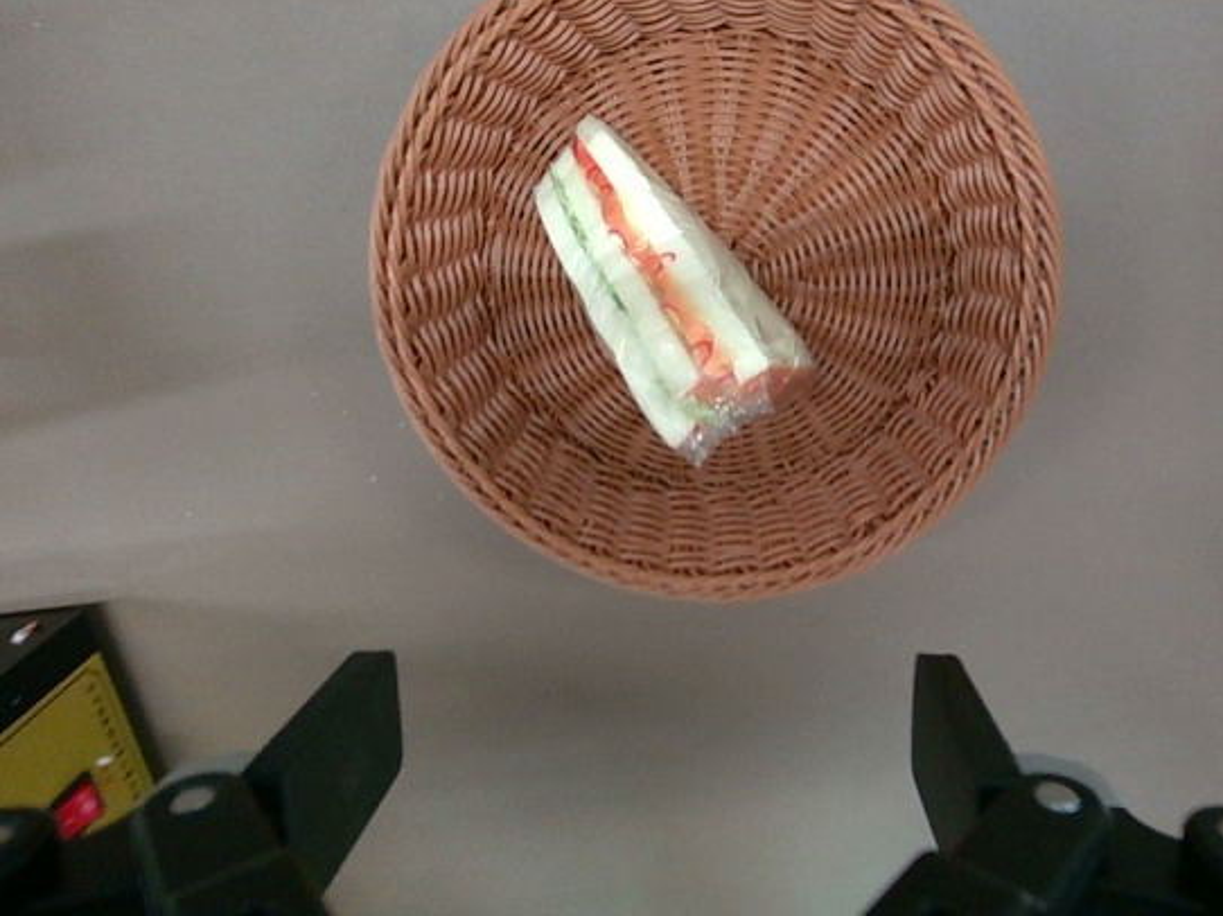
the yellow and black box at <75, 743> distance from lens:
17.7 inches
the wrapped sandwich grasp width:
2.3 inches
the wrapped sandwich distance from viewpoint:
12.2 inches
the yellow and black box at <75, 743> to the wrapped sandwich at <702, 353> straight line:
16.1 inches
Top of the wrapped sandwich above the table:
5.2 inches
